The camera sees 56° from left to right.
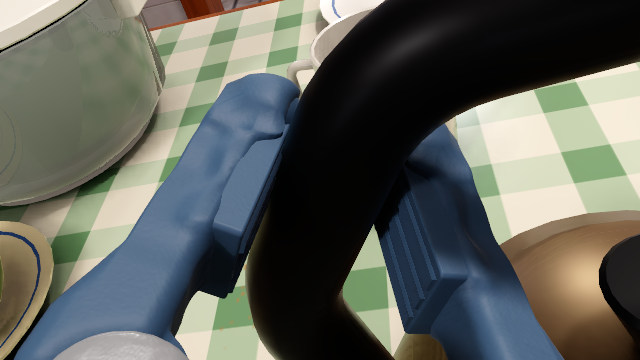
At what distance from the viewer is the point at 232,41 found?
62.3 centimetres

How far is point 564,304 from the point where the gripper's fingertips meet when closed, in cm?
7.6

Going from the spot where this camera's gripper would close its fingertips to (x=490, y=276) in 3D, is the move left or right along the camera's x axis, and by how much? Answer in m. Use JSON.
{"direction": "right", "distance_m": 0.024}

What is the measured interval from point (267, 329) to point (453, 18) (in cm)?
7.5

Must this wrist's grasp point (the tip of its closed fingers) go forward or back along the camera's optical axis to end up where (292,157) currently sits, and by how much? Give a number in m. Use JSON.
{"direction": "back", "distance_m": 0.024}

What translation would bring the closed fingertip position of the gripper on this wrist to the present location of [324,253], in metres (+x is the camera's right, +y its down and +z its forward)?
(-0.002, 0.022, -0.016)

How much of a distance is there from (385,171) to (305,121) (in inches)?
0.59

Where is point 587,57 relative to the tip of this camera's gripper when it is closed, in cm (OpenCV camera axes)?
(3.3, -0.8, -4.3)

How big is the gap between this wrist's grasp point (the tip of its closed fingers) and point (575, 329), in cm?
7.6

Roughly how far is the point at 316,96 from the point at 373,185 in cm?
1.7

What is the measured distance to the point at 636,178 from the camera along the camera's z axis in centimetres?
34.4

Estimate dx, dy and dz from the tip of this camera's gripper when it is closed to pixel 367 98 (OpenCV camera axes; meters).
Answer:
(0.004, -0.003, -0.037)

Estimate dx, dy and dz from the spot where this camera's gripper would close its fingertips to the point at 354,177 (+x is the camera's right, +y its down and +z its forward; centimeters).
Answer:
(0.3, 0.8, -2.8)

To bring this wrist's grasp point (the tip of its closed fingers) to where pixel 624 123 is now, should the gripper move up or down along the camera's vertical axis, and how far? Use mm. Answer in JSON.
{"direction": "up", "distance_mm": 28}

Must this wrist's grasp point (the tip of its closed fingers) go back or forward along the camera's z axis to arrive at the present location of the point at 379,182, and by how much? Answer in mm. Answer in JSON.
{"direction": "back", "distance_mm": 26}

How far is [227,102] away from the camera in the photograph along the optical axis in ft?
0.34

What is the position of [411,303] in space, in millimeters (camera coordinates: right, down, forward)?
(15, 21, 99)

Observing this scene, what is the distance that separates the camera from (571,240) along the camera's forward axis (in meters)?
0.17

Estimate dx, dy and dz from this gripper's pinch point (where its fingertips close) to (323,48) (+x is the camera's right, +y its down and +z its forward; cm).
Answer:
(0.0, -7.5, 25.7)

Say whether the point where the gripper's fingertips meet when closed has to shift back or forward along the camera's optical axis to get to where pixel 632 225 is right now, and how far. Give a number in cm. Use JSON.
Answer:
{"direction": "forward", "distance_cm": 4.2}
